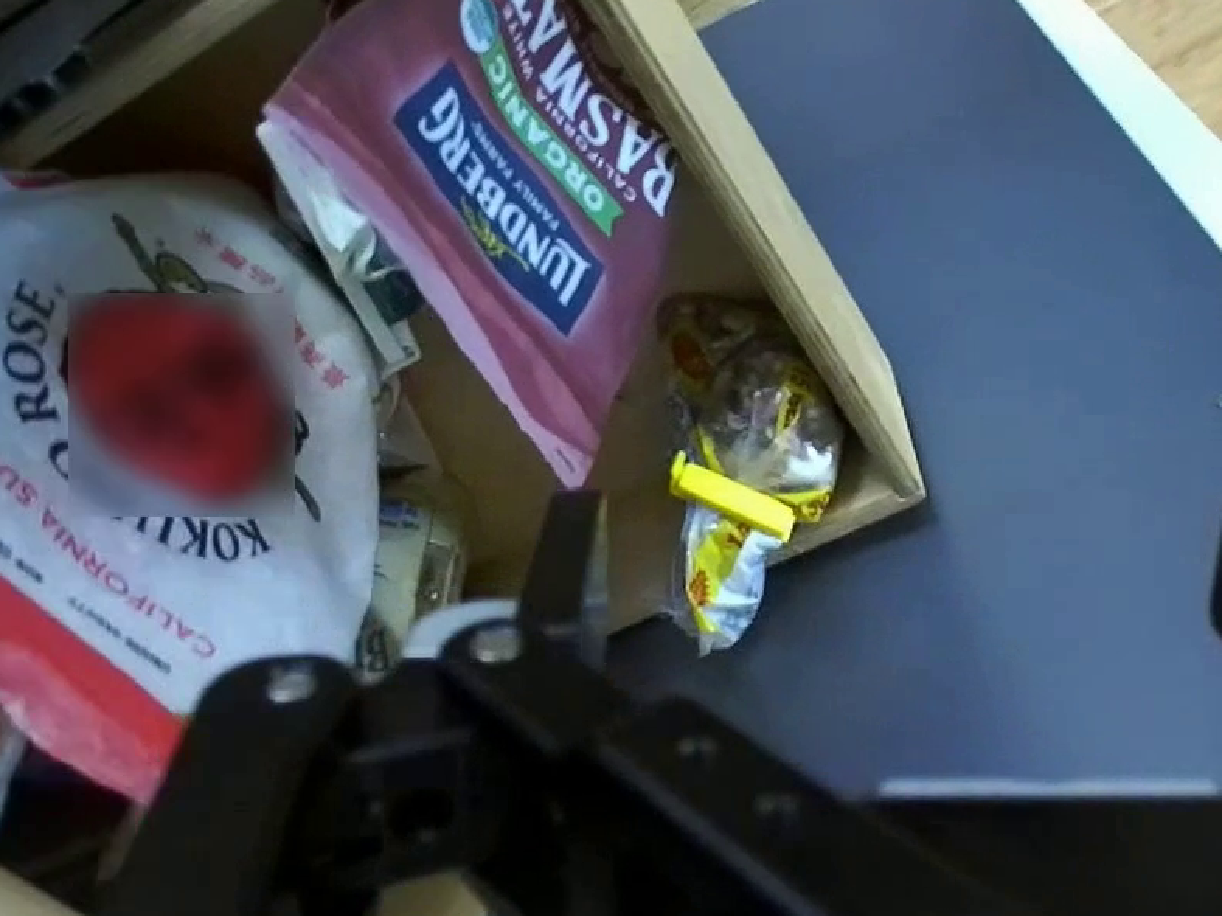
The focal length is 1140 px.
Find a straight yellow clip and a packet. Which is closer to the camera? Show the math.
Straight yellow clip: pixel (699, 485), depth ≈ 49.1 cm
Packet: pixel (457, 132), depth ≈ 33.5 cm
Compare the depths: 33.5 < 49.1
Closer: packet
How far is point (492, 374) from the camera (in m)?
0.317
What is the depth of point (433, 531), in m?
0.574
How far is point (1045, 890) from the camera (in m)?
0.085
